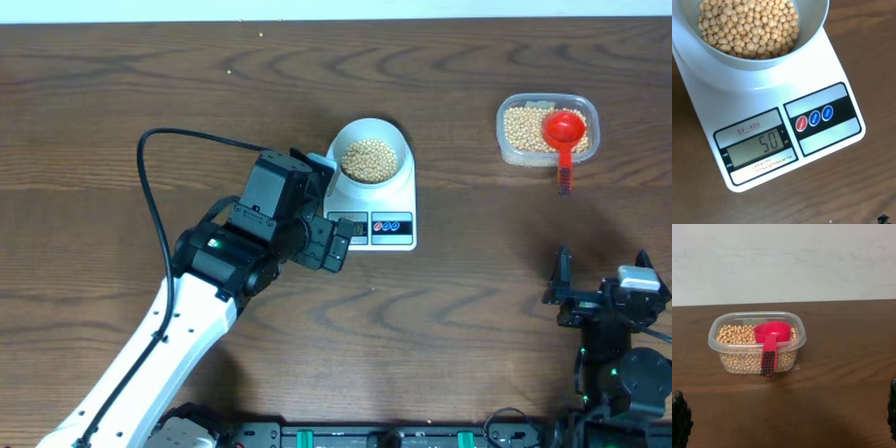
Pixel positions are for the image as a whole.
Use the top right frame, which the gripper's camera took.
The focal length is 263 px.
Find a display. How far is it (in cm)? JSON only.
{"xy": [758, 145], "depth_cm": 24.9}
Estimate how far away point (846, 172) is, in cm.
27.3
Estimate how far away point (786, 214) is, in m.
0.261
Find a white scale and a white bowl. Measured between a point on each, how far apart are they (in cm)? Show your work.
White scale: pixel (698, 92), depth: about 24.3 cm
White bowl: pixel (748, 30), depth: about 22.6 cm
Gap across the image: about 6.9 cm
Depth gap = 24.3 - 22.6 = 1.7 cm
Straight-line distance = sqrt(gap across the image^2 + depth gap^2) = sqrt(6.9^2 + 1.7^2) = 7.1 cm
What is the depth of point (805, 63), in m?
0.257
